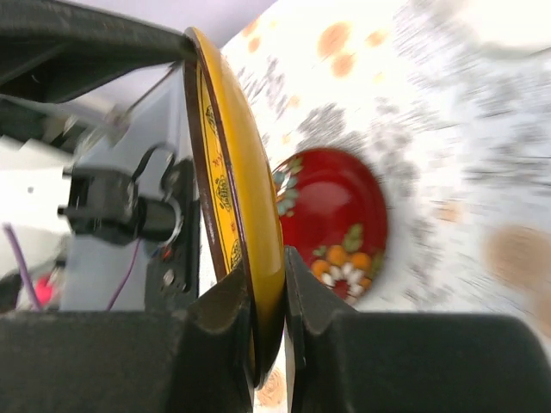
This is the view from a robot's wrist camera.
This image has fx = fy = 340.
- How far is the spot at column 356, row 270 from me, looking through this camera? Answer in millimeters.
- 281 millimeters.
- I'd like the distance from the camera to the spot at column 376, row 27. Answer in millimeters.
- 332 millimeters.
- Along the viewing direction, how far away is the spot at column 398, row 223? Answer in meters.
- 0.275 meters.
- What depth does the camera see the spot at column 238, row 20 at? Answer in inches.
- 20.2 inches.
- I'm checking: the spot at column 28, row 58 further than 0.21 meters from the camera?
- No.
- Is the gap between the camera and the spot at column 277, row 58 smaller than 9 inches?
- No.
